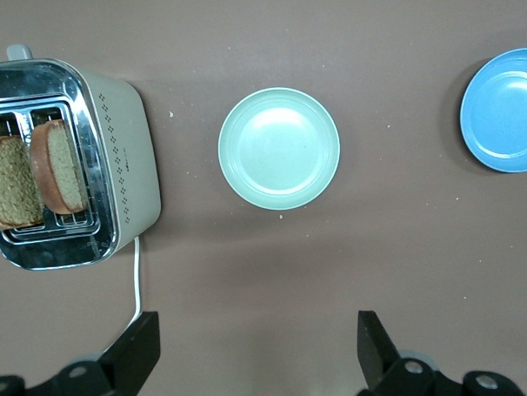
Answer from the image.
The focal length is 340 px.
If the robot shifts sideways to the camera's right, does it go toward or away from the toaster?
A) away from B) toward
=> A) away from
If the two vertical halves of the frame changed places, would the toaster be found to the right of the centre line?
A) yes B) no
=> A) yes
